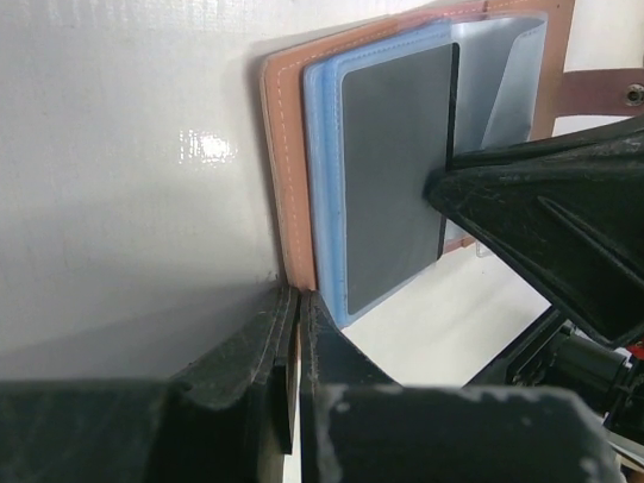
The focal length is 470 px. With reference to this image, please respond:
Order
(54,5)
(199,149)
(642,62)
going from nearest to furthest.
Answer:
(54,5) < (199,149) < (642,62)

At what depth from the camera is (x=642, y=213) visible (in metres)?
0.14

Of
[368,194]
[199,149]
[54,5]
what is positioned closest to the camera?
[54,5]

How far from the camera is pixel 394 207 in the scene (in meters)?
0.16

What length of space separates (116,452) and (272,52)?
10.7 cm

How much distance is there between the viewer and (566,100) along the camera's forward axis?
0.23 metres

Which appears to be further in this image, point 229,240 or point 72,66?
point 229,240

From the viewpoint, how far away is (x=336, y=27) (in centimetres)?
13.0

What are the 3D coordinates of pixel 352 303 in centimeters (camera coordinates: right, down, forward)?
(1.0, 2.2, 16.4)

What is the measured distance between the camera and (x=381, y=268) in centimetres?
16.9

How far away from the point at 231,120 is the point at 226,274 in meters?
0.04

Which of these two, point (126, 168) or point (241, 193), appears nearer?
point (126, 168)

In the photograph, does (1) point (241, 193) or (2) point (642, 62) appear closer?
(1) point (241, 193)

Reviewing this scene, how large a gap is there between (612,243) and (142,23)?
0.494ft

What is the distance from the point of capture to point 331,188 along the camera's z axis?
0.449 ft

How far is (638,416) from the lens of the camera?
0.38m

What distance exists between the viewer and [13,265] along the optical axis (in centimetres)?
9.0

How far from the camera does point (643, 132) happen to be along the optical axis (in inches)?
6.26

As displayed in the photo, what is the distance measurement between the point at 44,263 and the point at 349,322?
0.10 m

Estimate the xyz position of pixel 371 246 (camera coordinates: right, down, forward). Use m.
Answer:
(0.017, 0.002, 0.161)

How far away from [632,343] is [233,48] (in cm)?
15.5

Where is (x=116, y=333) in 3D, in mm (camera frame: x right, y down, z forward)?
(-51, 23, 112)

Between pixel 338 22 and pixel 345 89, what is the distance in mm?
21
